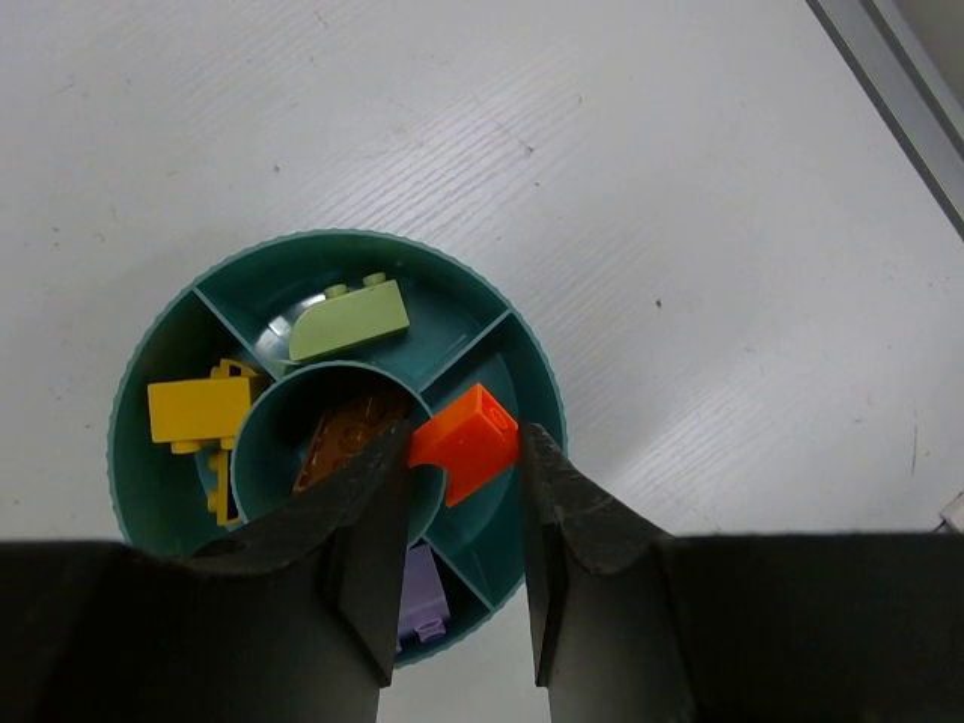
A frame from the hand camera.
- Could you work out how the purple brick at 424,601 must move to reach the orange brick at 469,437, in terms of the camera's left/right, up/down and forward/back?
A: right by 16 millimeters, then up by 57 millimeters, then back by 44 millimeters B: right by 16 millimeters, then down by 57 millimeters, then back by 44 millimeters
- A
- In the camera view, which horizontal direction from the gripper is the lime green brick at 350,321 in?
A: left B: right
- A
- In the image, to move the brown brick at 342,437 to the lime green brick at 350,321, is the direction down or up?
A: down B: up
- B
- Considering the location of the orange brick at 469,437, what displacement along the camera's left/right, up/down and forward/back would the teal bowl at 347,240 need to reach it?
A: right by 43 millimeters, then up by 60 millimeters, then back by 58 millimeters B: left by 43 millimeters, then up by 60 millimeters, then back by 58 millimeters C: left by 43 millimeters, then down by 60 millimeters, then back by 58 millimeters D: right by 43 millimeters, then down by 60 millimeters, then back by 58 millimeters
- D
- Pick farther or closer: relative to the camera, which way must the orange brick at 469,437 move to reach the lime green brick at 350,321?
A: farther B: closer
- A
- So in this frame, is the gripper off to the left or the right of the brown brick at 342,437?
A: right B: left
- A
- Which way does the brown brick at 342,437 need to move relative to the camera to reach the orange brick at 469,437, farther or closer?
A: closer B: farther
- A
